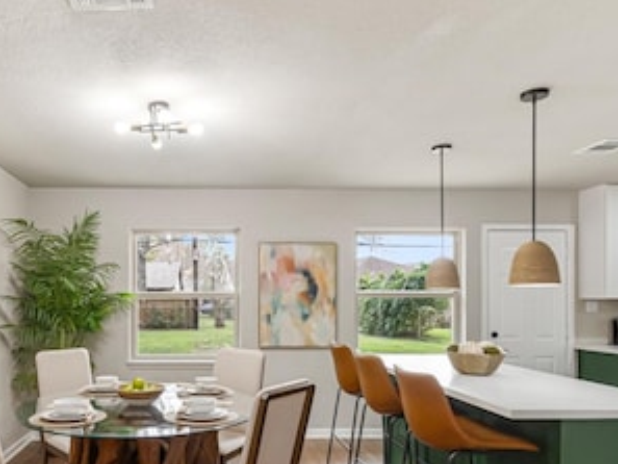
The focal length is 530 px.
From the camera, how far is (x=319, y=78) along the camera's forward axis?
2.72 meters

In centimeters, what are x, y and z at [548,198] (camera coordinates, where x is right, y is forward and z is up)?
(218, 574, 25)

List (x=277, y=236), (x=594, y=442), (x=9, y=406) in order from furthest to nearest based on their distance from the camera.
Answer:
(x=277, y=236) > (x=9, y=406) > (x=594, y=442)

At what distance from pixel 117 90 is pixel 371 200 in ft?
10.3

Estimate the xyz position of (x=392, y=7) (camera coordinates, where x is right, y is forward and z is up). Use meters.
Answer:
(0.26, 2.14, 0.78)

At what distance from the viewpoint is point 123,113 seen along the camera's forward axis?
9.76ft

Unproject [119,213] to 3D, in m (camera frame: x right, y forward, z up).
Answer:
(-1.80, 4.77, 0.17)

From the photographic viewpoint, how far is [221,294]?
195 inches

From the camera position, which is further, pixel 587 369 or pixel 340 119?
pixel 587 369

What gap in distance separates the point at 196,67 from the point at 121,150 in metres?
1.43

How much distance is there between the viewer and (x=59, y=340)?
3949 millimetres

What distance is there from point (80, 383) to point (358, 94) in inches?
97.2

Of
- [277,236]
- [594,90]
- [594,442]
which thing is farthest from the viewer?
[277,236]

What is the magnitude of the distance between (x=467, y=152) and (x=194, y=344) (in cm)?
277

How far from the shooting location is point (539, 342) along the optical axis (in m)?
5.46

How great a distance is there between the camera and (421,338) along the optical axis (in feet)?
17.8

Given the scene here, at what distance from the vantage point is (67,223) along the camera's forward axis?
4.65 metres

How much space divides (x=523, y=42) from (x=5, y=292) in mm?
3781

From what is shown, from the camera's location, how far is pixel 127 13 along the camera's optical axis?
1987 millimetres

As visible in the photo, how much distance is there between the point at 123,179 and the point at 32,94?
194cm

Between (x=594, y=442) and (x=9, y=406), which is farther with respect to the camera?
(x=9, y=406)

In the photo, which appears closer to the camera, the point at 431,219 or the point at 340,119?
the point at 340,119

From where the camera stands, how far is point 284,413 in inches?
82.8
